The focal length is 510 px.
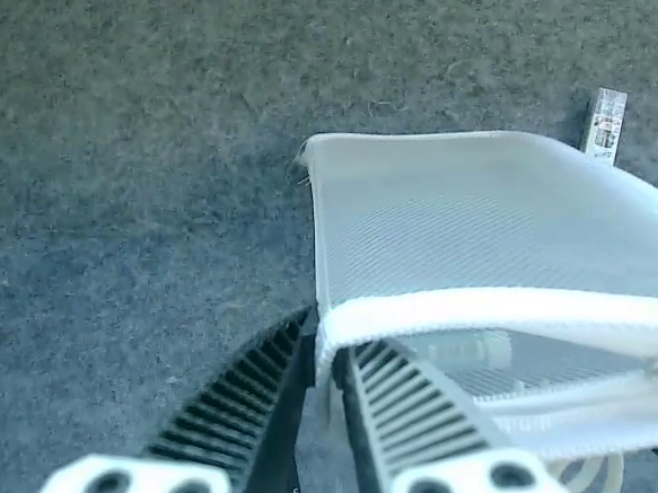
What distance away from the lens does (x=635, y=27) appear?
314 mm

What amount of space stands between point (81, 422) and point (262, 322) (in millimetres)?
105

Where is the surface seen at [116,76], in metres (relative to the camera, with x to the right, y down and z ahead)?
(-0.130, -0.104, 0.315)

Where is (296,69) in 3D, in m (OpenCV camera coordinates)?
(-0.020, -0.109, 0.313)

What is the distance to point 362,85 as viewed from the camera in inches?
12.17

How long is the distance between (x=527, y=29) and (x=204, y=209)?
22.6cm

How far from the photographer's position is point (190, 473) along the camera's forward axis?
74mm

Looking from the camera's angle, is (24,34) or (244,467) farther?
(24,34)

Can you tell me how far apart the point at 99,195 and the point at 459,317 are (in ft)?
0.829

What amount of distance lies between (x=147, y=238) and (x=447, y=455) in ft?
0.804

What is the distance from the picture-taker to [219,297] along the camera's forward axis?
28.1cm

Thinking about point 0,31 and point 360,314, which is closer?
point 360,314

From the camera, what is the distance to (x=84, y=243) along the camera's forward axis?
0.290 m

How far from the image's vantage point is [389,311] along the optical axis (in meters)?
0.108

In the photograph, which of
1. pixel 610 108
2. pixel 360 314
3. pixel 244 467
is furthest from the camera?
pixel 610 108

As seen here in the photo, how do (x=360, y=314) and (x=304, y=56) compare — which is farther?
(x=304, y=56)

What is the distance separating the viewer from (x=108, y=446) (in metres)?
0.264

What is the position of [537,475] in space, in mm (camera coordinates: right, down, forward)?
(29, 31, 70)

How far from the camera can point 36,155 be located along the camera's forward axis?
0.304 meters

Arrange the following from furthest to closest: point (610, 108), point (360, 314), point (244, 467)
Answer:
point (610, 108) > point (360, 314) > point (244, 467)

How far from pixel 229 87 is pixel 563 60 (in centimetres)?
20.4

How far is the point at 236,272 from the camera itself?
0.284m

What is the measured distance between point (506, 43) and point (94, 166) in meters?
0.259
